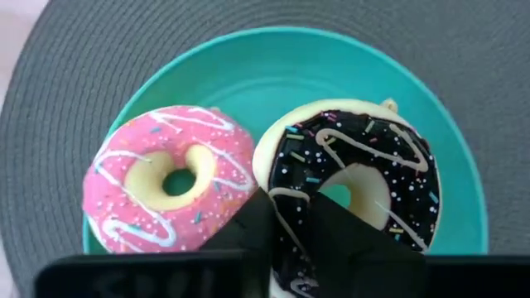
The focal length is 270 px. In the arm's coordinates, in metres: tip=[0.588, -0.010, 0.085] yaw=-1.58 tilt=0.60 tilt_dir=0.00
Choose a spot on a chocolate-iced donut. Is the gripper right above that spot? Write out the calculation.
Chocolate-iced donut: at (343, 141)
Spot straight below the gripper: (292, 198)
Gap right in the image ≈ 0.016 m
Gap up in the image ≈ 0.017 m
Image right, in the arm's axes = (cos(yaw), sin(yaw)) = (cos(-1.58), sin(-1.58)) = (-0.009, -1.000)
Image up, in the arm's axes = (-sin(yaw), cos(yaw)) = (1.000, -0.009)
Move = gap right × image right + gap up × image up = 0.016 × (-0.009, -1.000) + 0.017 × (1.000, -0.009) = (0.017, -0.016) m
New position = tip + move = (0.588, -0.010) + (0.017, -0.016) = (0.605, -0.026) m
Distance to move = √(0.017² + (-0.016)²) = 0.023 m
Lined up (within 0.02 m)? 0.023 ≥ 0.02, so no
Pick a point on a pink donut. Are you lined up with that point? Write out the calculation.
Pink donut: at (180, 136)
Spot straight below the gripper: (292, 198)
Gap right in the image ≈ -0.052 m
Gap up in the image ≈ 0.031 m
Image right, in the arm's axes = (cos(yaw), sin(yaw)) = (cos(-1.58), sin(-1.58)) = (-0.009, -1.000)
Image up, in the arm's axes = (-sin(yaw), cos(yaw)) = (1.000, -0.009)
Move = gap right × image right + gap up × image up = -0.052 × (-0.009, -1.000) + 0.031 × (1.000, -0.009) = (0.031, 0.052) m
New position = tip + move = (0.588, -0.010) + (0.031, 0.052) = (0.619, 0.042) m
Distance to move = √(0.031² + 0.052²) = 0.061 m
Lined up (within 0.02 m)? 0.061 ≥ 0.02, so no
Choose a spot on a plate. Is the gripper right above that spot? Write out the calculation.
Plate: at (262, 70)
Spot straight below the gripper: (292, 198)
Gap right in the image ≈ -0.014 m
Gap up in the image ≈ 0.078 m
Image right, in the arm's axes = (cos(yaw), sin(yaw)) = (cos(-1.58), sin(-1.58)) = (-0.009, -1.000)
Image up, in the arm's axes = (-sin(yaw), cos(yaw)) = (1.000, -0.009)
Move = gap right × image right + gap up × image up = -0.014 × (-0.009, -1.000) + 0.078 × (1.000, -0.009) = (0.078, 0.013) m
New position = tip + move = (0.588, -0.010) + (0.078, 0.013) = (0.666, 0.003) m
Distance to move = √(0.078² + 0.013²) = 0.079 m
Lined up (within 0.02 m)? 0.079 ≥ 0.02, so no
